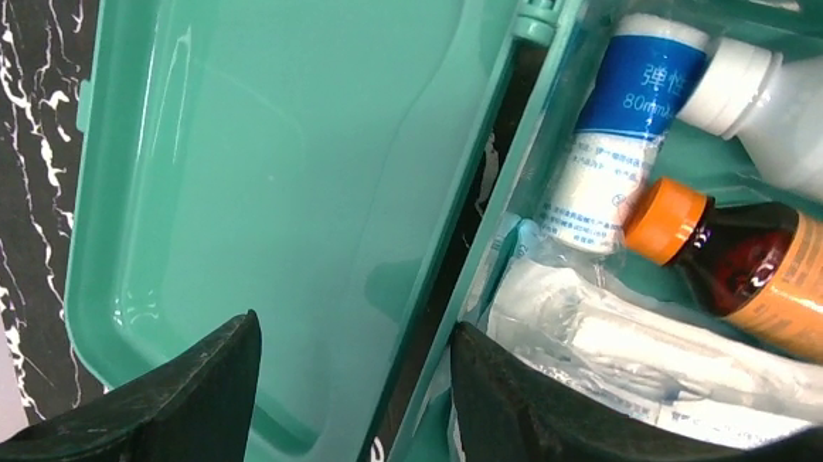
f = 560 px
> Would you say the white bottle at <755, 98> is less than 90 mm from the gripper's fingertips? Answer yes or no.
No
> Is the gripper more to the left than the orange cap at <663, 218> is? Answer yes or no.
Yes
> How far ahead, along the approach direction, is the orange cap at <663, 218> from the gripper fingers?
Along the tool axis, the orange cap at <663, 218> sits beyond the tool tip by 2.0 in.
